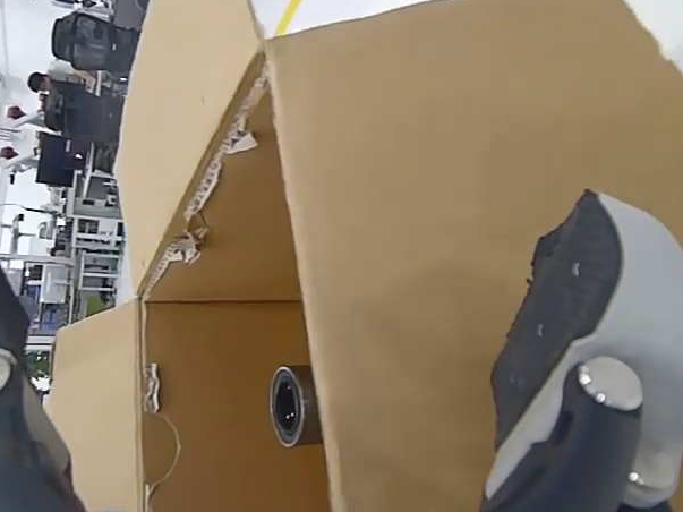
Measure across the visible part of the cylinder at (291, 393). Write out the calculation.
Actual span ≈ 4.8 cm
Opposite edges: (288, 366), (298, 445)
Span in the image = √((298 − 288)² + (445 − 366)²) = 80 px
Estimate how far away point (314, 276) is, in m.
0.154
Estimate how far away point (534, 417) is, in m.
0.077
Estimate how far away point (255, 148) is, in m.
0.251
